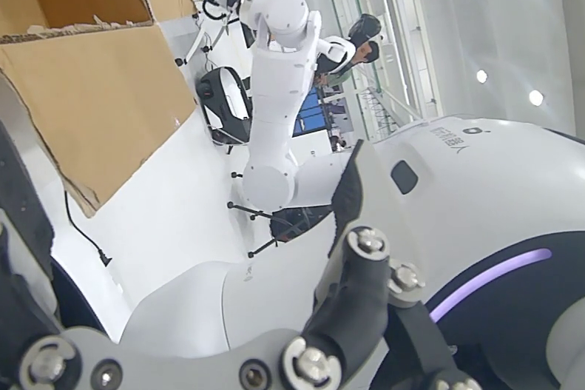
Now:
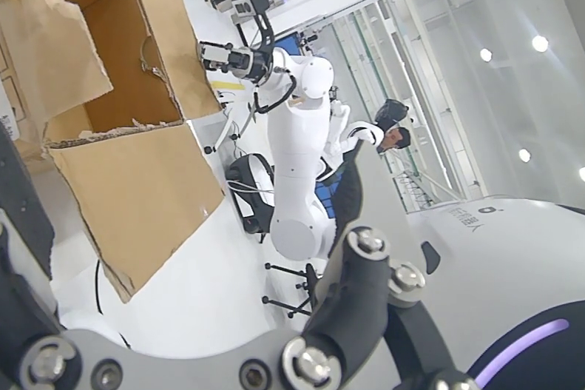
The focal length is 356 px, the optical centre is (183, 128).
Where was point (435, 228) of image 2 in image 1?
[415, 147]
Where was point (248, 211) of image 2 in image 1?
[217, 123]
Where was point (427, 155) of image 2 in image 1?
[391, 72]
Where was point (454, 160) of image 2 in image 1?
[416, 78]
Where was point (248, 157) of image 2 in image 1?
[220, 71]
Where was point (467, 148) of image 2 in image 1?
[429, 67]
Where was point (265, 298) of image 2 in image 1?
[230, 203]
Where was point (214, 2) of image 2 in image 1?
out of view
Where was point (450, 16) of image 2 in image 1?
out of view
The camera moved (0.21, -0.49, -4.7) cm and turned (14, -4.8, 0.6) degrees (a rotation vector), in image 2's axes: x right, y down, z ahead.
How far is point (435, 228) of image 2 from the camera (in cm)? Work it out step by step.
In image 1: (415, 147)
Lens distortion: too large to triangulate
Estimated depth ≈ 39.8 cm
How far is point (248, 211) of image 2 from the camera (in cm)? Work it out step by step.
In image 1: (217, 123)
Lens distortion: small
Without the rotation = (217, 123) rotated by (-14, 4.8, -0.6) degrees = (249, 211)
Parallax in x = 249 − 248 = 1 px, too small to triangulate
Estimated depth ≈ 314.0 cm
